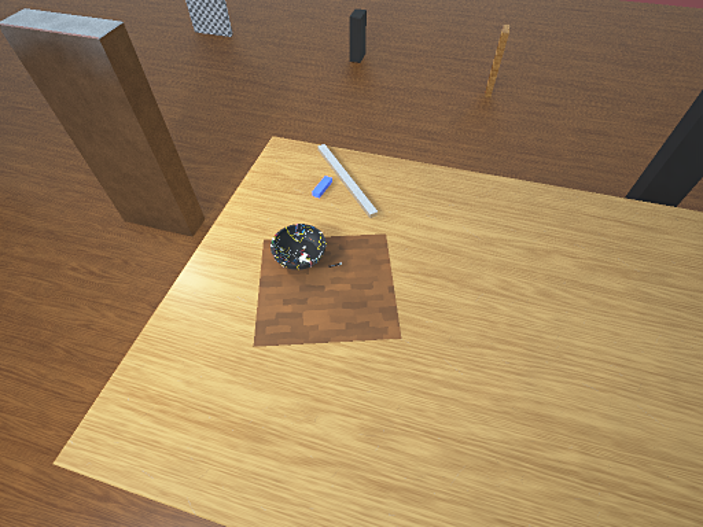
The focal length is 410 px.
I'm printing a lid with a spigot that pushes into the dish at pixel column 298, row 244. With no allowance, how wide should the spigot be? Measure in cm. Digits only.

9.9

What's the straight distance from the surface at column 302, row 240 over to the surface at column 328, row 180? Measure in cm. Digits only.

18.5

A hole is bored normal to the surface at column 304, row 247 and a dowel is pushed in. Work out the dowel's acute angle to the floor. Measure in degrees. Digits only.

89

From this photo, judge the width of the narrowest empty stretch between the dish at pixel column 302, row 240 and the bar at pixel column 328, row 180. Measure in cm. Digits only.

11.6

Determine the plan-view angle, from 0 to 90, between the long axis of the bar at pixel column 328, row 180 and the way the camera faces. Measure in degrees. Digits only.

27

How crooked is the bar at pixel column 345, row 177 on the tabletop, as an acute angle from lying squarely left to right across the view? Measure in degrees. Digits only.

62

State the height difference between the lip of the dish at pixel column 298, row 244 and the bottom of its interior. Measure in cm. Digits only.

2.8

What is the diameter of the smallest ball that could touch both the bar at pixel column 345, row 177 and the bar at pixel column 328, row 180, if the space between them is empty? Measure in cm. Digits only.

2.0

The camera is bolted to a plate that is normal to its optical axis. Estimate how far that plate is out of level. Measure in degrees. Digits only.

37

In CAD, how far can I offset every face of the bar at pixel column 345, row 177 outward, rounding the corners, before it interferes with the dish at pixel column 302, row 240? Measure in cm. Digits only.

12.3

